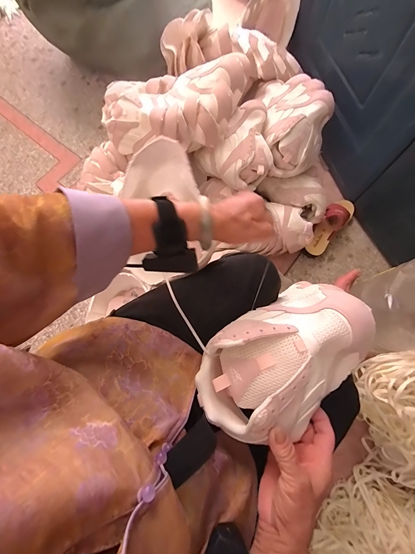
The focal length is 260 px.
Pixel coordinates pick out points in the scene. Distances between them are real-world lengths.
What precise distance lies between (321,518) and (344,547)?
0.202ft

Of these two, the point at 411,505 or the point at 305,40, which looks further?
the point at 305,40

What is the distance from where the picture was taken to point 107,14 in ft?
2.524

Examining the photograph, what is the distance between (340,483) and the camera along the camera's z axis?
69.6cm

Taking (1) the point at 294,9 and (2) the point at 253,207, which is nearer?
(2) the point at 253,207

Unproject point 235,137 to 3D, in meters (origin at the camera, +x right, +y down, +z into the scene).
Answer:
(0.072, -0.357, 0.669)

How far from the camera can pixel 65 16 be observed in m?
0.779

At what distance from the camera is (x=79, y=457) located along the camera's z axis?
175 mm

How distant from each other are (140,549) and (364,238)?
95.3cm

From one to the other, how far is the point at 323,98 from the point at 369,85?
0.115 meters

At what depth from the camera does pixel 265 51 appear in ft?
2.468

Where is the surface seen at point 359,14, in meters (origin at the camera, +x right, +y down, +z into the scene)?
(0.367, -0.631, 0.631)

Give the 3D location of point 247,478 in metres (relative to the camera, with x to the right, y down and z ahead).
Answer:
(0.049, 0.248, 0.322)

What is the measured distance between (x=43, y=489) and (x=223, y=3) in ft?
6.201

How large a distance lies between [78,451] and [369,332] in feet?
1.033

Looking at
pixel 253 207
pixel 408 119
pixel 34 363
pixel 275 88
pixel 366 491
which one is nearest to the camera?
pixel 34 363

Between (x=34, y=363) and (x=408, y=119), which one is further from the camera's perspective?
(x=408, y=119)

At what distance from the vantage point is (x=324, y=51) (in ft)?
2.539

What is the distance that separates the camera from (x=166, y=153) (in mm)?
375

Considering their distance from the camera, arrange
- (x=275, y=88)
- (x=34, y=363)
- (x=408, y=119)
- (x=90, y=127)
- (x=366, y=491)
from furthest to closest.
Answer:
(x=90, y=127) → (x=275, y=88) → (x=366, y=491) → (x=408, y=119) → (x=34, y=363)

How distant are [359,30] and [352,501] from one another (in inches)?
46.03

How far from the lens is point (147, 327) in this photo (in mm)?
359

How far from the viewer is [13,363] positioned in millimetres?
181
